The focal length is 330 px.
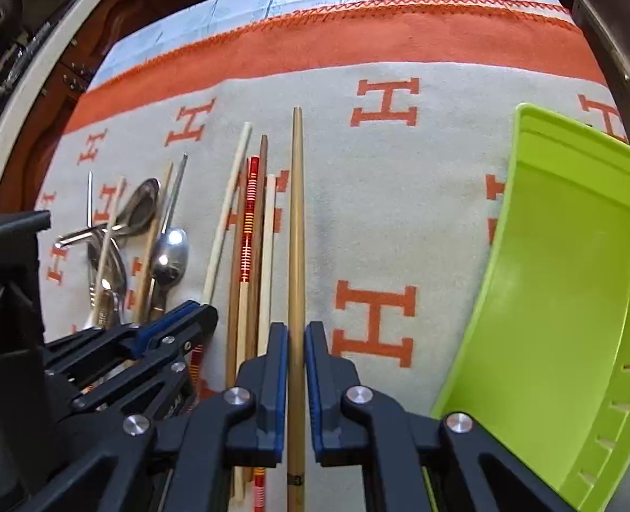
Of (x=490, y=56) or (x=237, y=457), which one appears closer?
(x=237, y=457)

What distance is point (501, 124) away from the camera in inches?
6.99

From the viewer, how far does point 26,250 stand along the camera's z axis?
0.216 feet

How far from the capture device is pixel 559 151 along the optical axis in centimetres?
14.0

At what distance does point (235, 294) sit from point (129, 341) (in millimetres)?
74

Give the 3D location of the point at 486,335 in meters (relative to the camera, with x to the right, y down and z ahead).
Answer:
(0.092, 0.043, 0.154)

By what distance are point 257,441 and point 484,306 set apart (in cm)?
13.9

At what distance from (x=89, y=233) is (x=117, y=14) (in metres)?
0.65

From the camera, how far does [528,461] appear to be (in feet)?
0.41

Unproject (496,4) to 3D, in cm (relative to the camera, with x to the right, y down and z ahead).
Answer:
(17.5, -23.0, 20.0)

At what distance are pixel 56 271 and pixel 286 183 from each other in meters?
0.29

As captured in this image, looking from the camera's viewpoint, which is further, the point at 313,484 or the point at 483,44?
the point at 483,44

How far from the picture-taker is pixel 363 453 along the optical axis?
7.0cm

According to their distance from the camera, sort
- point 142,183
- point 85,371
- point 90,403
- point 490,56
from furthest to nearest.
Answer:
point 142,183
point 490,56
point 85,371
point 90,403

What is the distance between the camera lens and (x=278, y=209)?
0.21 metres

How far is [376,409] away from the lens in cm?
7.5

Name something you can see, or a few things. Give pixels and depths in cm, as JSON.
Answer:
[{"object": "green slotted tray", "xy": [575, 262], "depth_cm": 14.3}, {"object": "tan bamboo chopstick", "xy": [296, 220], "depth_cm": 15.4}]

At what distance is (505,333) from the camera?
150 millimetres
